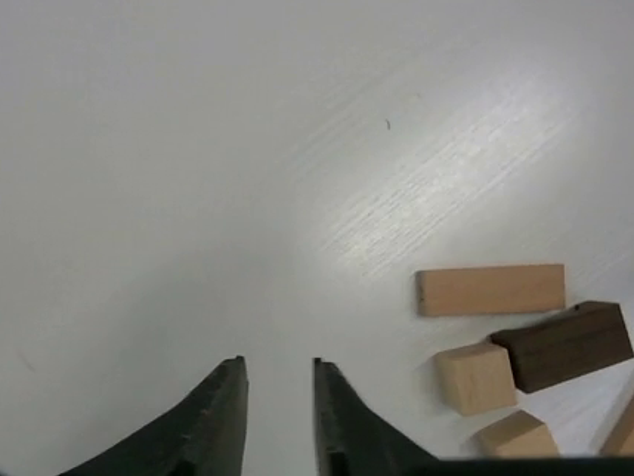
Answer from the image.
Looking at the image, the tan cube at pixel (x=476, y=374) is positioned relative to the long tan block at pixel (x=519, y=287) in this vertical direction: down.
The gripper backs away from the long tan block at pixel (x=519, y=287) by moving to the left.
The horizontal direction the dark brown block at pixel (x=584, y=339) must move in the image to reach the tan cube at pixel (x=476, y=374) is left.
